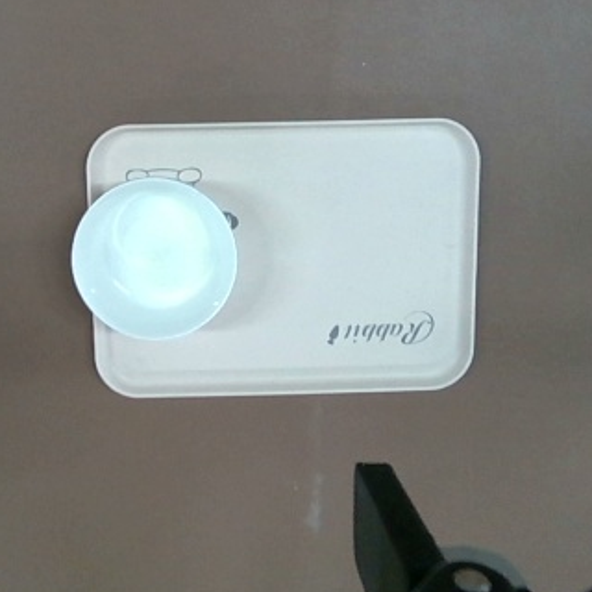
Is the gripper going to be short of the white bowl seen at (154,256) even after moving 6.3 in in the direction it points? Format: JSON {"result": true}
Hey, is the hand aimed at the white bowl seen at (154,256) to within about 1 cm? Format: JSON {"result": false}
